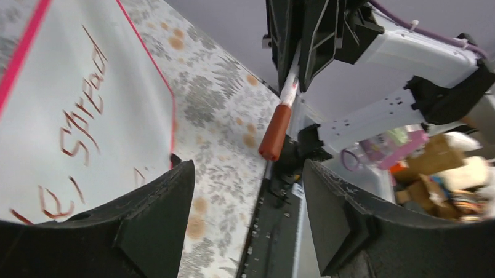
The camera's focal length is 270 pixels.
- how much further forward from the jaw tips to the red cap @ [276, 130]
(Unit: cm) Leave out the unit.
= 2
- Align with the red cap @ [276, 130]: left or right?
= right
